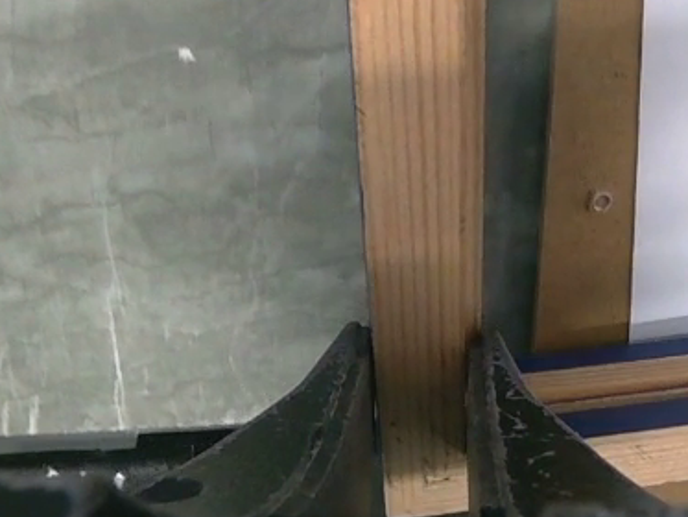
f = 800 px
Depth of the spot at x=539, y=276 from the viewer? A rough figure will do.
15 centimeters
I'd like the distance from the camera to the wood rail at x=419, y=72. A rough figure will do.
11 centimeters
Where along the depth axis is the spot at x=379, y=56, counting from the camera? A rough figure will do.
11 centimeters
What is the depth value of the spot at x=310, y=423? A rough figure will do.
10 centimeters
